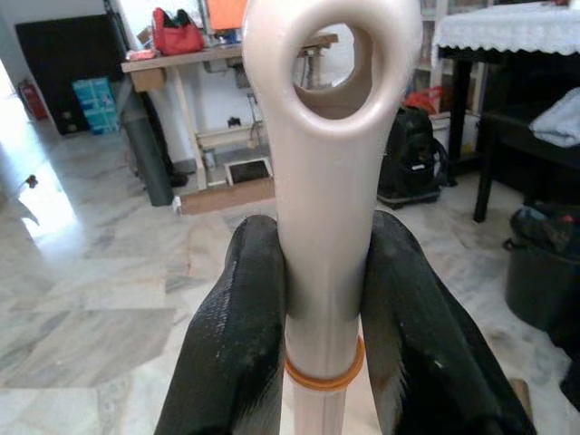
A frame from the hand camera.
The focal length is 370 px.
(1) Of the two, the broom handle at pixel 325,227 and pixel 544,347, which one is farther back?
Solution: pixel 544,347
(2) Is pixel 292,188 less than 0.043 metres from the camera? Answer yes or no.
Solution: No.
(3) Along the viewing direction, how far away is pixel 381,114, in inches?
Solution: 2.5
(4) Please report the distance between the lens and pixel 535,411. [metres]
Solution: 0.877
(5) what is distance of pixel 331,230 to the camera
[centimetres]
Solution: 7.3
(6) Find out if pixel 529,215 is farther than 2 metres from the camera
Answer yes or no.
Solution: No.
